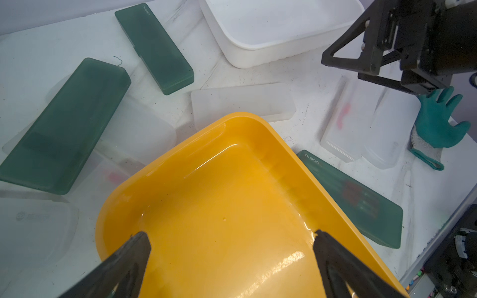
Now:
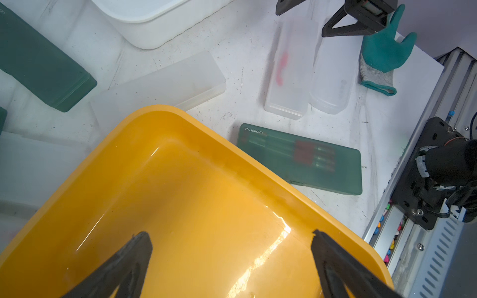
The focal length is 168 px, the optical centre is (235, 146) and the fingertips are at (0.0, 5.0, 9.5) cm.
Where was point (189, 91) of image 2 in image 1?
[265, 110]
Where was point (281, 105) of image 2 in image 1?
[337, 144]
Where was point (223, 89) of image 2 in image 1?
[289, 117]
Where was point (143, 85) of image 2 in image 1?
[231, 93]
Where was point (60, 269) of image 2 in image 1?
[137, 214]
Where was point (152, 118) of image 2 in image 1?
[239, 122]
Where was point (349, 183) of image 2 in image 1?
[389, 234]
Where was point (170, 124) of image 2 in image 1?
[248, 130]
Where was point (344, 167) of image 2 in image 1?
[386, 219]
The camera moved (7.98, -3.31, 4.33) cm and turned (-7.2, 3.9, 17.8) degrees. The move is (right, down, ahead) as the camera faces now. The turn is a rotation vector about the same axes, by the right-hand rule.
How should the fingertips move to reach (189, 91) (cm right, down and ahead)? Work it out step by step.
In image 1: (265, 110)
Lens distortion: small
With the camera's turn undone = (265, 110) rotated by (7.2, -3.9, -17.8) degrees = (238, 82)
Disparity in x = 238 − 189 = 49 px
Pixels from centre = 238 − 235 = 3 px
Depth = (focal length × move right − pixels from centre × move ahead) ÷ disparity = (168 × 7.98 − 3 × 4.33) ÷ 49 = (1340.64 − 12.99) ÷ 49 = 1327.65 ÷ 49 = 27.1 cm
Right of the camera ≈ -7.4 cm
Down from the camera ≈ -8.4 cm
Offset = (right, down, depth) − fingertips = (-7.4, -8.4, 27.1) − (0.0, 5.0, 9.5) = (-7.4, -13.4, 17.6) cm
Between the fingers? no
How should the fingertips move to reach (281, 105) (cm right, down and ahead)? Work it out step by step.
In image 1: (337, 144)
Lens distortion: small
With the camera's turn undone = (337, 144) rotated by (7.2, -3.9, -17.8) degrees = (315, 95)
Disparity in x = 315 − 281 = 34 px
Pixels from centre = 315 − 235 = 80 px
Depth = (focal length × move right − pixels from centre × move ahead) ÷ disparity = (168 × 7.98 − 80 × 4.33) ÷ 34 = (1340.64 − 346.4) ÷ 34 = 994.24 ÷ 34 = 29.2 cm
Right of the camera ≈ 8.1 cm
Down from the camera ≈ -6.8 cm
Offset = (right, down, depth) − fingertips = (8.1, -6.8, 29.2) − (0.0, 5.0, 9.5) = (8.1, -11.8, 19.7) cm
Between the fingers? no
